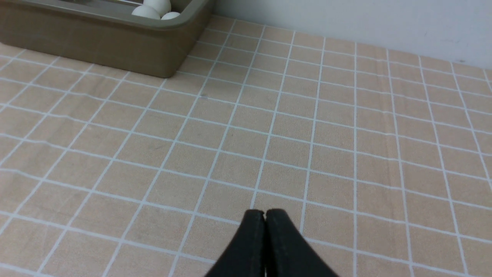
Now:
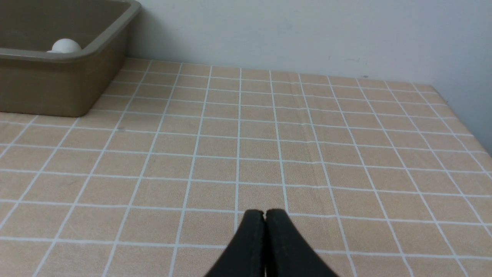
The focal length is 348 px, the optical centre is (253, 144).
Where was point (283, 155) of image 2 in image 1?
[358, 146]
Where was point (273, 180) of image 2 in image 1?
[345, 173]
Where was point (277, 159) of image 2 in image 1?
[352, 149]
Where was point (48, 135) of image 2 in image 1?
[139, 94]
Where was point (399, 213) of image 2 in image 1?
[472, 230]
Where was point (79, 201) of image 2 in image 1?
[164, 166]
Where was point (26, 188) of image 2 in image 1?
[120, 147]
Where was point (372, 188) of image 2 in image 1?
[447, 197]
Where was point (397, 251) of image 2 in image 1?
[462, 270]
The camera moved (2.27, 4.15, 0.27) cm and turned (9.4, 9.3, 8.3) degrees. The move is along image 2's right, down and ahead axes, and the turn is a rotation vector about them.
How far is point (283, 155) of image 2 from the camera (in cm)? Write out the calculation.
Match in image 1: (358, 146)
Lens distortion: small
Corrected for the turn = (358, 146) rotated by (-9.4, -9.3, -8.3) degrees = (303, 192)
Parallax in y = 192 - 155 = 37 px
Pixels from centre = 192 - 144 = 48 px
Depth = (focal length × move down - pixels from centre × move ahead) / parallax = (348 × 4.15 - 48 × 0.27) / 37 = (1444.2 - 12.96) / 37 = 1431.24 / 37 = 38.7 cm
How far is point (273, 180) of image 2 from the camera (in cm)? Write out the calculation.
Match in image 1: (345, 173)
Lens distortion: small
Corrected for the turn = (345, 173) rotated by (-9.4, -9.3, -8.3) degrees = (295, 220)
Parallax in y = 220 - 180 = 40 px
Pixels from centre = 220 - 144 = 76 px
Depth = (focal length × move down - pixels from centre × move ahead) / parallax = (348 × 4.15 - 76 × 0.27) / 40 = (1444.2 - 20.52) / 40 = 1423.68 / 40 = 35.6 cm
